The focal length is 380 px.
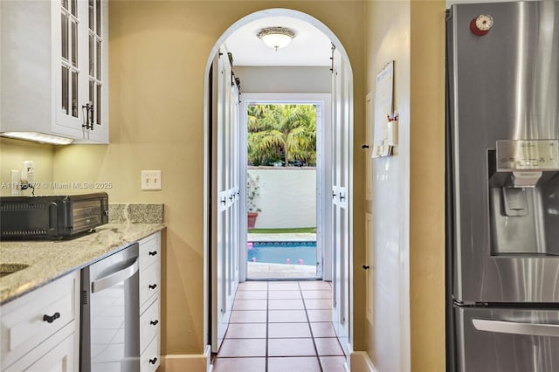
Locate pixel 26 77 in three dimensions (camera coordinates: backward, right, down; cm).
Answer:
(-164, -110, -47)

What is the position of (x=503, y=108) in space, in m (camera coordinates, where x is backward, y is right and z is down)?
(-1.43, 0.85, -0.29)

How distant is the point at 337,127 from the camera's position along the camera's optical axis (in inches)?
115

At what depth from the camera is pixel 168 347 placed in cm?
221

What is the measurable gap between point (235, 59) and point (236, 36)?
69 cm

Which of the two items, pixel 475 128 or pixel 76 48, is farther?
pixel 76 48

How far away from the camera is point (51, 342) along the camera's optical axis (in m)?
1.12

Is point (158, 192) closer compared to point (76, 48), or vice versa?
point (76, 48)

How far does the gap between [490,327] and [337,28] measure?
1.77 metres

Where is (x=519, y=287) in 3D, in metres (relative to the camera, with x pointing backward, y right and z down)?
(-1.43, 0.90, 0.38)

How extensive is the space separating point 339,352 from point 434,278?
1426 mm

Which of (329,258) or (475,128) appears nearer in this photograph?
(475,128)

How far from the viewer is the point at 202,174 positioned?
224cm

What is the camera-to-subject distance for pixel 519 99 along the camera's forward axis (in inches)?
56.3

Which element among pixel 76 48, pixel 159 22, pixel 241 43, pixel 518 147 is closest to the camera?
pixel 518 147

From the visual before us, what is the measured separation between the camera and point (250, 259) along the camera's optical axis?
6.44 metres

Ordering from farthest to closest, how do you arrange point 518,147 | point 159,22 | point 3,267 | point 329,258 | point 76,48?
point 329,258, point 159,22, point 76,48, point 518,147, point 3,267

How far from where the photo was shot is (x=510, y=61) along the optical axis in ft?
4.72

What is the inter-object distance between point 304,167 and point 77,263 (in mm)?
5727

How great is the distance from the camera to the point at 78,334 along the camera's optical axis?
4.19 feet

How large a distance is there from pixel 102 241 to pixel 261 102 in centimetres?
324

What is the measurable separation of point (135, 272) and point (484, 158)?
1562 mm

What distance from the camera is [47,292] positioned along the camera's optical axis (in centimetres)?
109
